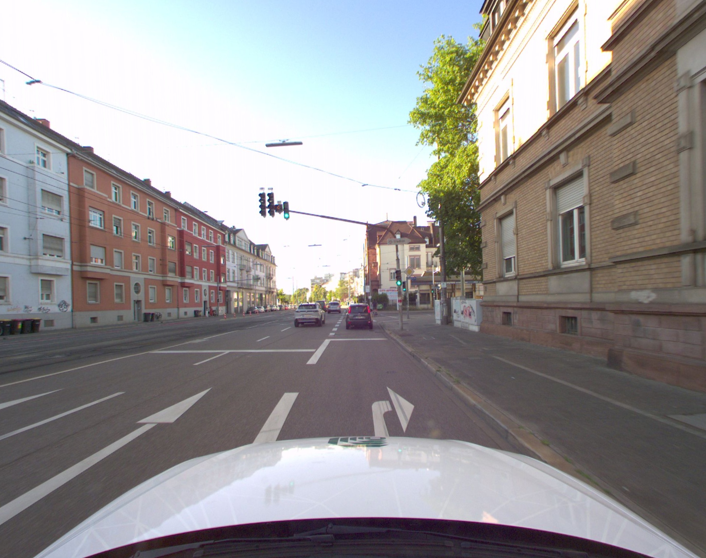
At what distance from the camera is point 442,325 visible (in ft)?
62.3

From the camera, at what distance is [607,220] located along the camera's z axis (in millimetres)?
7481

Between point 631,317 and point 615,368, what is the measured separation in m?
0.95

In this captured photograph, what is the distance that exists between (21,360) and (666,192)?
643 inches

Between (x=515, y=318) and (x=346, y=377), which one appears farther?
(x=515, y=318)

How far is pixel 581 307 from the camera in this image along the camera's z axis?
8.21 metres

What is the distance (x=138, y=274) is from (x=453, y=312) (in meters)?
35.9

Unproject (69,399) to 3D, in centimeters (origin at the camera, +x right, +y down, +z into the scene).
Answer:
(-471, 199, 574)

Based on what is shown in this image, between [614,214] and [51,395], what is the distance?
10.7 metres

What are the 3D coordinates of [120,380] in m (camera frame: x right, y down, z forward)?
(-4.94, 2.13, 7.36)

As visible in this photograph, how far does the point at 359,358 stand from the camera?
9.76 meters

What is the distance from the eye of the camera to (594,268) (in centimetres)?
795

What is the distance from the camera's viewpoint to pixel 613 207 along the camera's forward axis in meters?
6.74

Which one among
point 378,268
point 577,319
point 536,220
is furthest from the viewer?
point 378,268

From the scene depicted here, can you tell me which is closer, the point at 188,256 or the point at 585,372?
the point at 585,372

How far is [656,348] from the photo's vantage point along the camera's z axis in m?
5.62

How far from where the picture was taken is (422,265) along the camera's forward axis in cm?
7238

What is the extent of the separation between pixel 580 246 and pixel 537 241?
1602 millimetres

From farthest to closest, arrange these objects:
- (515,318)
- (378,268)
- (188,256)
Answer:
1. (378,268)
2. (188,256)
3. (515,318)

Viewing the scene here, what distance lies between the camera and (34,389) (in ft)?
21.2

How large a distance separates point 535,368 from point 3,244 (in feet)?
109

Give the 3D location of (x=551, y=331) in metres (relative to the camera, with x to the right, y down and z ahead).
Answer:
(5.37, 1.42, 9.51)

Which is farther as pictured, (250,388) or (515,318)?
(515,318)
